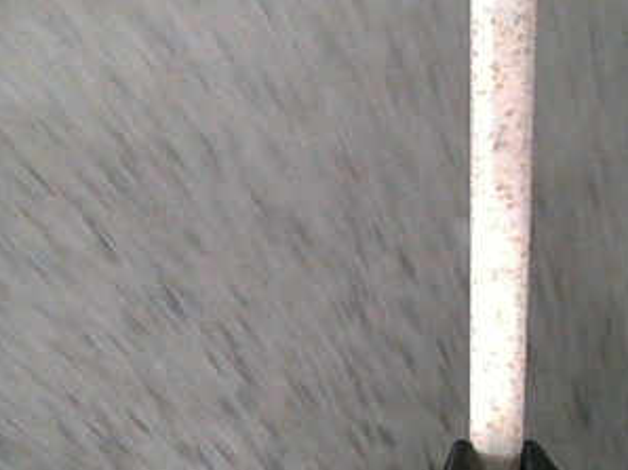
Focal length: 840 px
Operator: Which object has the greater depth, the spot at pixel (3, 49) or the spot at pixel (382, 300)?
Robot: spot at pixel (3, 49)
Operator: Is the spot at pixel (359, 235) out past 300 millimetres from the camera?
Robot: No.
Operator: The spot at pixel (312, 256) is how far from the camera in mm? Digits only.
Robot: 154
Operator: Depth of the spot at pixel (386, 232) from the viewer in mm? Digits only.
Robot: 153
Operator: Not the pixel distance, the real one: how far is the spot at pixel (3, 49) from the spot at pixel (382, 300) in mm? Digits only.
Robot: 90
